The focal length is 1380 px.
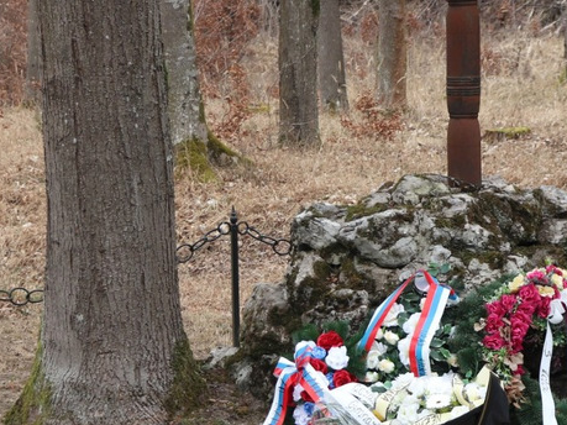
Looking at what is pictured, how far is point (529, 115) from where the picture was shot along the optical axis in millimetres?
18430

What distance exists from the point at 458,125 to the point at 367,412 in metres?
1.98

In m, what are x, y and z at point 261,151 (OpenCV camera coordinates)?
(-0.26, -0.72, 16.15)

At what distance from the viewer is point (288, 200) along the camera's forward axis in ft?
45.7

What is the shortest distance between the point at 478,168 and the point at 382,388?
5.42ft

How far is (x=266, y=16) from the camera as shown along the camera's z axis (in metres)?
27.1

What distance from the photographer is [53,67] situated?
737 cm

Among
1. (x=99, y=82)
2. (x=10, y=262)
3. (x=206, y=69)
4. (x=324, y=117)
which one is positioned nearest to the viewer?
(x=99, y=82)

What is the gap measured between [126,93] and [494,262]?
89.8 inches

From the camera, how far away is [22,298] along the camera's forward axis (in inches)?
471

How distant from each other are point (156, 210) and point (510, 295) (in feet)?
6.41

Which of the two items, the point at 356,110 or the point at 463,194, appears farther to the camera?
the point at 356,110

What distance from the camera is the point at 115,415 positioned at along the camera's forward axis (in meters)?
7.44

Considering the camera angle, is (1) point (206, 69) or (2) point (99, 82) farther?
(1) point (206, 69)

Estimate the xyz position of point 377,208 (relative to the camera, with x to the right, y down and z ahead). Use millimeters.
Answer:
(546, -26, 8064)

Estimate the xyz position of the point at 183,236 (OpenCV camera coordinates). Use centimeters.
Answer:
(-95, 23, 1311)

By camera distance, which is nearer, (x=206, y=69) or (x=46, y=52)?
(x=46, y=52)

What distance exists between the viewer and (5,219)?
13241mm

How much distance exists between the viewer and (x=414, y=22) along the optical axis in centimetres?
2701

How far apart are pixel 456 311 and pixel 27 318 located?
5.30 m

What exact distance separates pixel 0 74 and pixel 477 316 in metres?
16.4

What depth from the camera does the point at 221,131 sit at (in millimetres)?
16272

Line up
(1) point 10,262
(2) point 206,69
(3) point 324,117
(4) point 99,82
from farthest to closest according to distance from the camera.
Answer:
1. (2) point 206,69
2. (3) point 324,117
3. (1) point 10,262
4. (4) point 99,82
